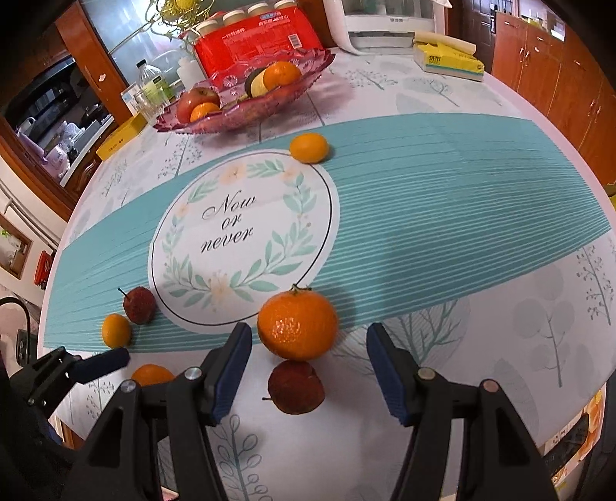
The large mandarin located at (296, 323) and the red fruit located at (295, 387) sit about thirty-four millimetres from each other.
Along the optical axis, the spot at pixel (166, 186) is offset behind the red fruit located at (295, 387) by one hundred sixty millimetres.
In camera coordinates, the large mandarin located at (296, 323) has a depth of one hundred thirteen millimetres.
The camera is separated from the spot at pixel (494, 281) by one hundred thirty-three millimetres.
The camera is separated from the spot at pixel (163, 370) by one hundred thirty-six millimetres.
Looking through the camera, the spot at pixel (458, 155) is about one hundred ninety millimetres away.
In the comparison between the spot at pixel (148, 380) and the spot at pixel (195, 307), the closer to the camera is the spot at pixel (148, 380).
